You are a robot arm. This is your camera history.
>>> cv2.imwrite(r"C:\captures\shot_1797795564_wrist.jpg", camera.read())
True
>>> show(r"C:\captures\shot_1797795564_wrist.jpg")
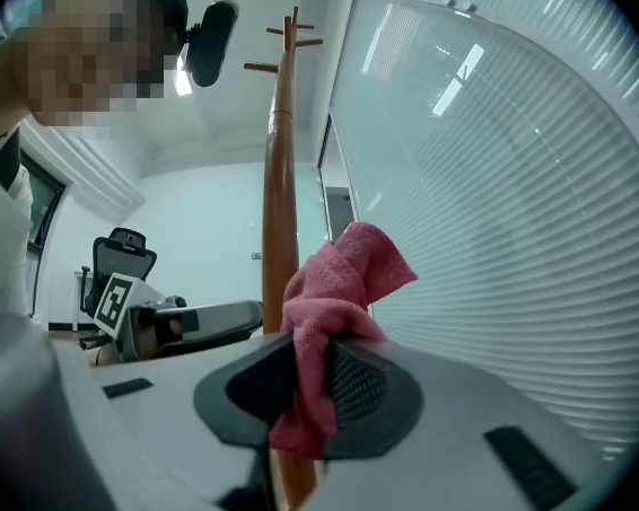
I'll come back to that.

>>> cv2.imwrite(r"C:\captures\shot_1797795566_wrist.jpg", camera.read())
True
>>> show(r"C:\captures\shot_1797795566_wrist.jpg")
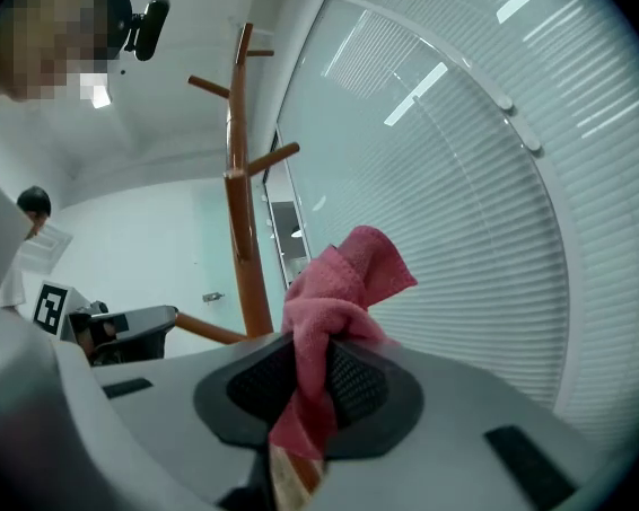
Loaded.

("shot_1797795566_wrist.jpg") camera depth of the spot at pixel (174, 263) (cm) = 110.2
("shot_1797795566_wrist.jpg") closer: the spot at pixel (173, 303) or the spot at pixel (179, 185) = spot at pixel (173, 303)
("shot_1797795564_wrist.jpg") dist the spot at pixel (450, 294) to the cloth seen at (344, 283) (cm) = 48.8
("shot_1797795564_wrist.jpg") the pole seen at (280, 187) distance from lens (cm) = 13.5
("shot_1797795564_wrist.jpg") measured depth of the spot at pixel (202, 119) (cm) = 155.3
